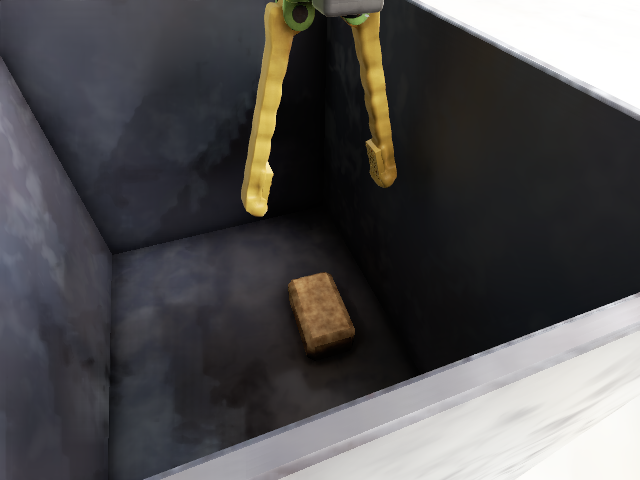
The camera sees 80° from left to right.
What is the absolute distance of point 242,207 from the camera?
0.573 m

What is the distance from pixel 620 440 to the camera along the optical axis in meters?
0.386

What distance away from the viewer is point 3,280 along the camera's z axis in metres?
0.267

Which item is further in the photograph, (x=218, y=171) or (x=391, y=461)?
(x=218, y=171)

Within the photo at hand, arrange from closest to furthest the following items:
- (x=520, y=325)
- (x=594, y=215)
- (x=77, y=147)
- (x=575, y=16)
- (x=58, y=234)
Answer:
(x=594, y=215) → (x=520, y=325) → (x=58, y=234) → (x=77, y=147) → (x=575, y=16)

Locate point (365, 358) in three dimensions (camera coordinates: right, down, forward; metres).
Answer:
(0.052, 0.136, 0.438)

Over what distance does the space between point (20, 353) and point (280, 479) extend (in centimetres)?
28.6

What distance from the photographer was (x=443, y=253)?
0.321 m

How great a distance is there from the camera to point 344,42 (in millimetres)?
403

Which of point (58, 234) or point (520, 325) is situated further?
point (58, 234)

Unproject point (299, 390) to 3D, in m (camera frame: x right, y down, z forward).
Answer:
(-0.022, 0.163, 0.411)

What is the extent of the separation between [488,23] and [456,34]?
1379mm

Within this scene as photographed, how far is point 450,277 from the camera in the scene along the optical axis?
0.320 meters

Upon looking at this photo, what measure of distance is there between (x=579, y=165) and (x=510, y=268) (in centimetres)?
8.4

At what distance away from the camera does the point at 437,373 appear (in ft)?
0.256

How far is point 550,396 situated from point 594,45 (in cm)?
151.5

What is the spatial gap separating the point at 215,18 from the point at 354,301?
359 mm

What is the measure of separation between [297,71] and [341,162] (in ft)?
0.402

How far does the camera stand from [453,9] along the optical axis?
1475 millimetres

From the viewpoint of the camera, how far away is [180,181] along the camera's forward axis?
0.507 meters

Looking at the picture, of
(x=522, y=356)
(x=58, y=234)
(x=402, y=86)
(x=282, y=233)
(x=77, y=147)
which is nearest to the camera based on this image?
(x=522, y=356)

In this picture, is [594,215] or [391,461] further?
[594,215]

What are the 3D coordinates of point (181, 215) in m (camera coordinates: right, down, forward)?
(-0.198, -0.035, 0.544)
